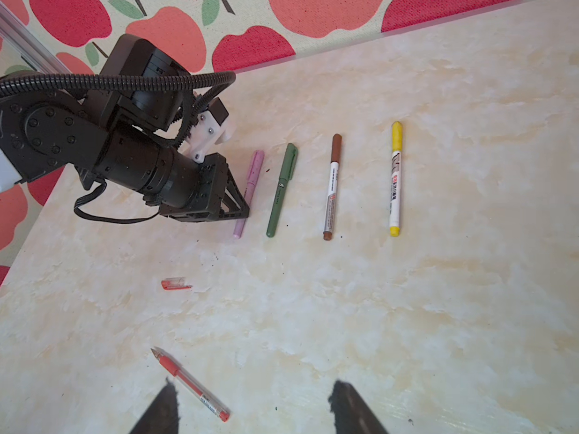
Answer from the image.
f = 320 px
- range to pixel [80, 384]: 41.2cm
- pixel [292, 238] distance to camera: 40.3cm
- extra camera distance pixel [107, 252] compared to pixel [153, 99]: 23.5cm
